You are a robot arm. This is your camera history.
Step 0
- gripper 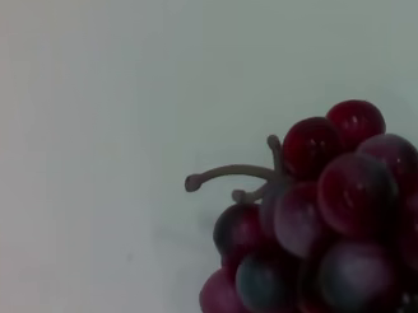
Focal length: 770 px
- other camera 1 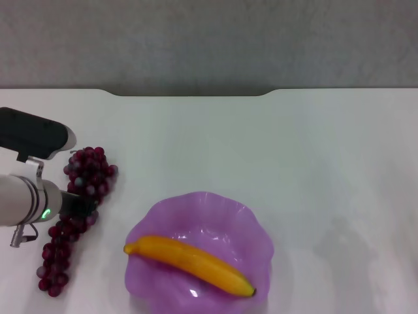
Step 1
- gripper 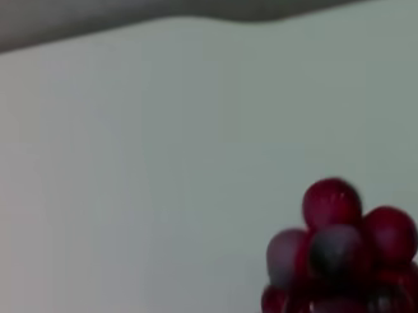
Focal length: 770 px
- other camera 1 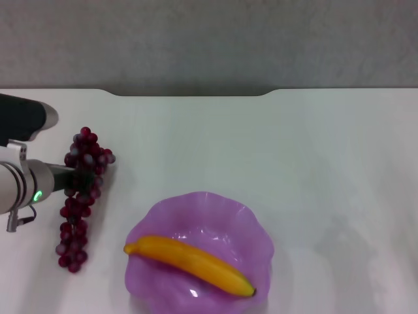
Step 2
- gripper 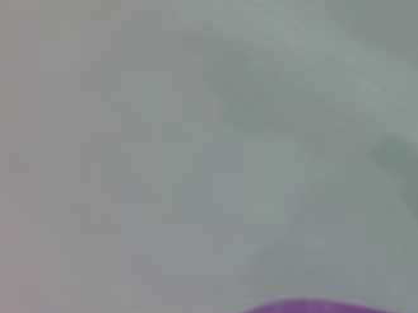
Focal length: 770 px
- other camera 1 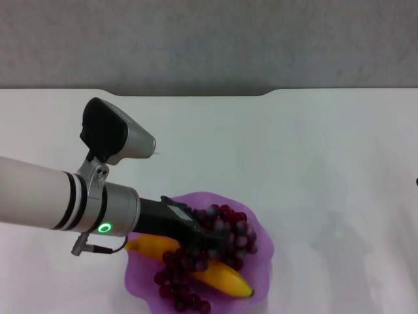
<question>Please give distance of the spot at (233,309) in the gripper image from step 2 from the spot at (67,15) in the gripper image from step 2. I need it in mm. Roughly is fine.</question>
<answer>approx 212 millimetres</answer>
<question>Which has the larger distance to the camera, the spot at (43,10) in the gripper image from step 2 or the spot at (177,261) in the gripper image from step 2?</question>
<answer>The more distant is the spot at (43,10) in the gripper image from step 2.</answer>
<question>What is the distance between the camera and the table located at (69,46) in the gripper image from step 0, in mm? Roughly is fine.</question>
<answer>Roughly 304 millimetres from the viewpoint.</answer>
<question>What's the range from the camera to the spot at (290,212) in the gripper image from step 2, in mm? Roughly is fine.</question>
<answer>That's 387 millimetres.</answer>
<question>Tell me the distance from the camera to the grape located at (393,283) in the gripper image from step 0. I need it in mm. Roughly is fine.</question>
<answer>It's about 187 millimetres away.</answer>
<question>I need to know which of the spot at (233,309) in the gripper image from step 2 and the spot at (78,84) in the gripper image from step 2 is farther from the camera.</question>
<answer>The spot at (78,84) in the gripper image from step 2, by depth.</answer>
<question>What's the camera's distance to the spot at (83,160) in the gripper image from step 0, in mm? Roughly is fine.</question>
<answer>It's about 278 millimetres away.</answer>
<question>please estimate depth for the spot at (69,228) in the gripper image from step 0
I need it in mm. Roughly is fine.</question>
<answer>Roughly 266 millimetres from the viewpoint.</answer>
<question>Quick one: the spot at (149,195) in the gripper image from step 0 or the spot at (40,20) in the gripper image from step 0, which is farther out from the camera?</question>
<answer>Looks like the spot at (40,20) in the gripper image from step 0.</answer>
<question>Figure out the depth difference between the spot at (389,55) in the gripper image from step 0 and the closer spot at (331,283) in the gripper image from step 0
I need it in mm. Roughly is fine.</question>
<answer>Close to 90 millimetres.</answer>
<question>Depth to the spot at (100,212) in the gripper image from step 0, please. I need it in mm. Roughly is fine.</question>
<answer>Close to 267 millimetres.</answer>
